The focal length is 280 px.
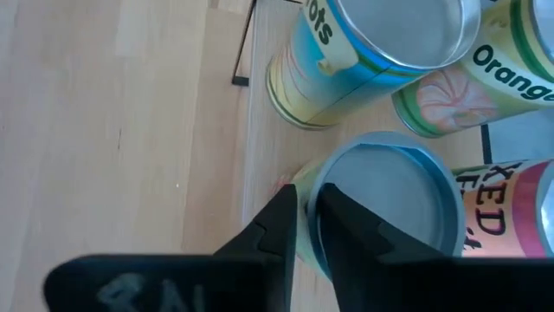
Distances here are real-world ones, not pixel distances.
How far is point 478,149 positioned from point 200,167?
0.265 m

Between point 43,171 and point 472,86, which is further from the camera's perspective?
point 43,171

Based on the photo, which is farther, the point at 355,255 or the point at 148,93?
the point at 148,93

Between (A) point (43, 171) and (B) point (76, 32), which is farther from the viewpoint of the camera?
(B) point (76, 32)

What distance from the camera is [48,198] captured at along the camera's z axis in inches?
10.60

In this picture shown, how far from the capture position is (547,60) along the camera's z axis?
12.7 cm

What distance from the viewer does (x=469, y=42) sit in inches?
4.47

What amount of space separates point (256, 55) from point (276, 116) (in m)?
0.045

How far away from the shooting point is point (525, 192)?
13.4 centimetres

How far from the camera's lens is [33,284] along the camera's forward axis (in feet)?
0.837

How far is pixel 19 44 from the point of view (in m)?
0.285

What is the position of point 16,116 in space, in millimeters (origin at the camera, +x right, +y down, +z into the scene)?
(-255, -37, 274)

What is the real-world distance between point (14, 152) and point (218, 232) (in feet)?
0.698

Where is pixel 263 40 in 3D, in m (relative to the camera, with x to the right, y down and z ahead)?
(-0.008, -0.079, 0.195)

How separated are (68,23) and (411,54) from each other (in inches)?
13.89

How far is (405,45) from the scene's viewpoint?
107 millimetres

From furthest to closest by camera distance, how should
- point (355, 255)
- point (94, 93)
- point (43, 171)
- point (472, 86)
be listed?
point (94, 93) → point (43, 171) → point (472, 86) → point (355, 255)

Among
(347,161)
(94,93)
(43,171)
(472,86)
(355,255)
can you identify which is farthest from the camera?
(94,93)

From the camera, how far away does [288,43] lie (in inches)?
6.00

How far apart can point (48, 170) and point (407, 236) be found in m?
0.328

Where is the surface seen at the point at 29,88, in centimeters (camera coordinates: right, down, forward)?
(-24.8, -6.6, 28.1)

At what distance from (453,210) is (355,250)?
74mm

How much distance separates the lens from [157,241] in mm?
288
